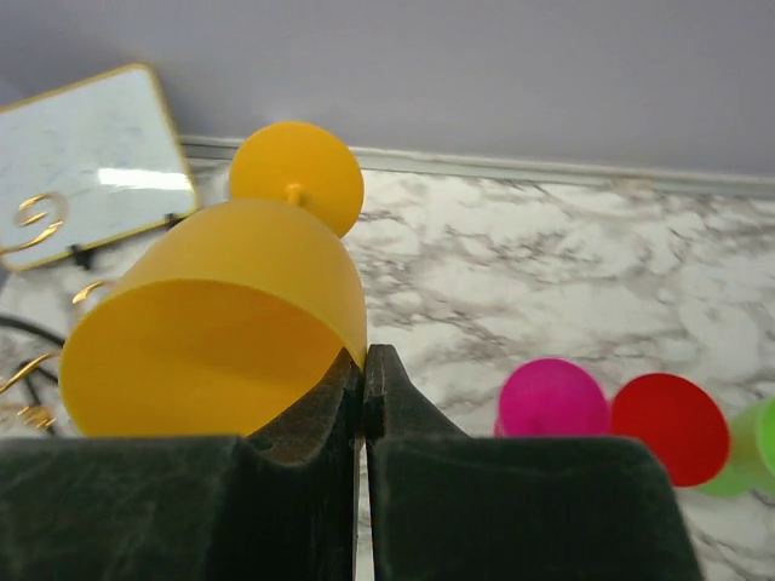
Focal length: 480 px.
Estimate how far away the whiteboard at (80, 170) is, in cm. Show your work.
Physical size ~ 21.1 cm
Edges: (54, 91), (105, 243)
Size in pixels = sqrt((105 - 54)**2 + (243 - 91)**2) = 160 px
Distance from the camera = focal length * physical size / size in pixels = 480 * 21.1 / 160 = 63.3 cm
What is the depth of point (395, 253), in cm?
62.5
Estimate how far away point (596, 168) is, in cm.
62.7
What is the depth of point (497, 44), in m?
0.498
